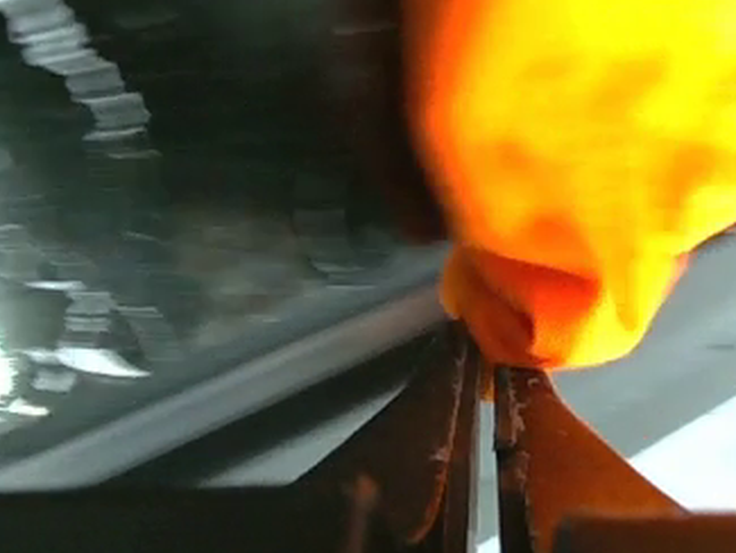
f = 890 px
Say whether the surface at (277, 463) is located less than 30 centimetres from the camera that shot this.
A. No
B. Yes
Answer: B
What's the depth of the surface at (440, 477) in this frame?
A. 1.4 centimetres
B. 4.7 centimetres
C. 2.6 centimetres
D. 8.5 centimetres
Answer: D
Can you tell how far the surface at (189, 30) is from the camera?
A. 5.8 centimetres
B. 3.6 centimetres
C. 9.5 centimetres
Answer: C
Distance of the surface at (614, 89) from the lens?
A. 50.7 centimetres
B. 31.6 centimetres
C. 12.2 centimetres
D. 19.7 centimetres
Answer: C
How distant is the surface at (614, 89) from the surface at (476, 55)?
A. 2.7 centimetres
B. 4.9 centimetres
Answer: A
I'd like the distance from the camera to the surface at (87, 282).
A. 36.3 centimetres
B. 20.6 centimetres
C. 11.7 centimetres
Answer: C
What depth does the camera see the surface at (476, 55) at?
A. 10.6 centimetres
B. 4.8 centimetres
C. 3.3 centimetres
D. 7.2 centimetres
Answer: A
